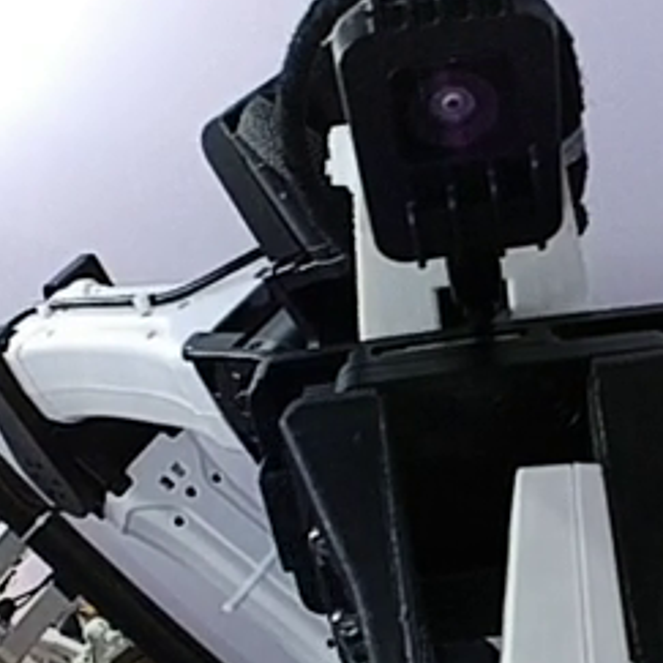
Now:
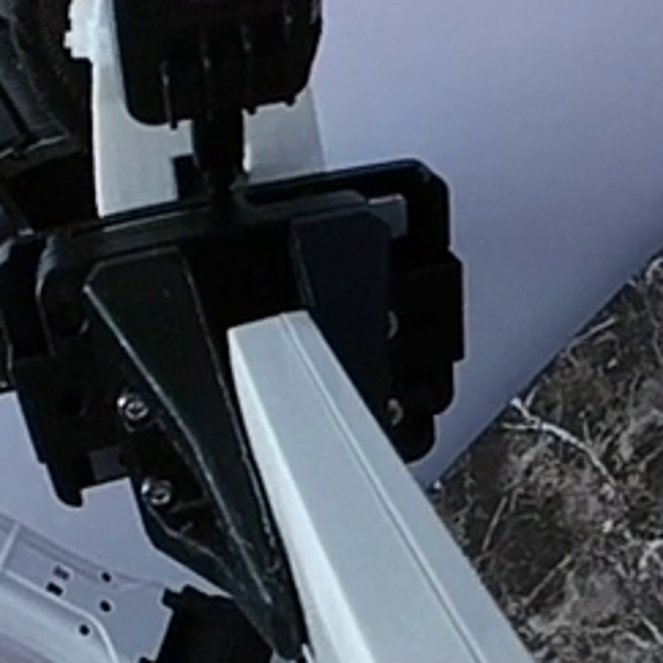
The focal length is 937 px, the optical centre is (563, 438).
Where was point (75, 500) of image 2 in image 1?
moved
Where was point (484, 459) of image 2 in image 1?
out of view
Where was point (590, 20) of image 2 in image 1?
out of view
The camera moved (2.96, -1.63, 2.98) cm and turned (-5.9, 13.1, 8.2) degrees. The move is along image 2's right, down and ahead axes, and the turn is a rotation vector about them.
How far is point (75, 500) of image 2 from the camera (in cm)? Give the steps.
Match in image 1: it moved, so can't triangulate
Depth: about 19.8 cm
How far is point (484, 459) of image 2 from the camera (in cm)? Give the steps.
Match in image 1: out of view, so can't triangulate
Depth: about 65.8 cm
